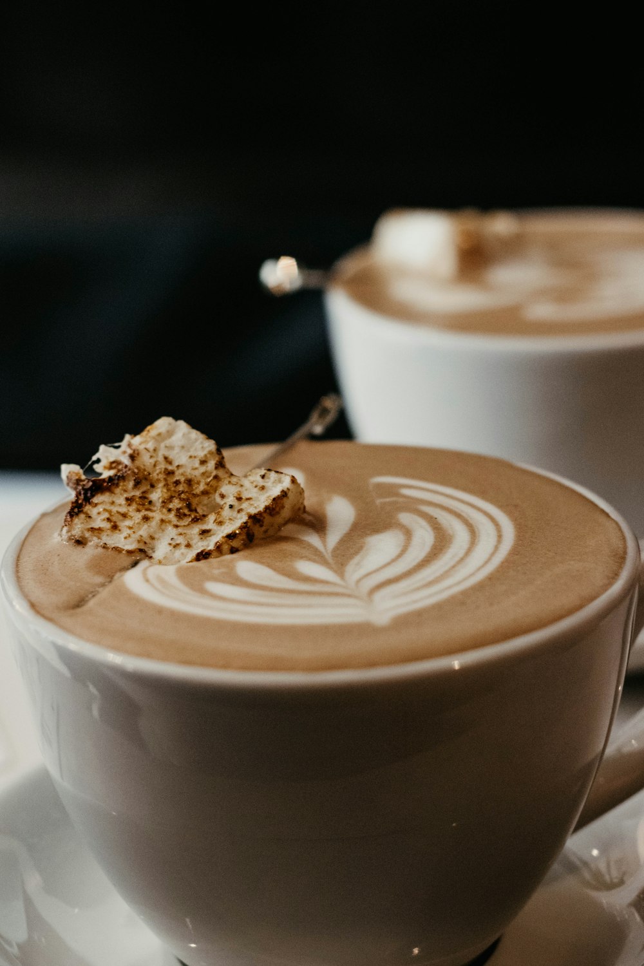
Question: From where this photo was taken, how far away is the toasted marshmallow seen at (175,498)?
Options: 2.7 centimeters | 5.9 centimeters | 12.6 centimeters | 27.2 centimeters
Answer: 27.2 centimeters

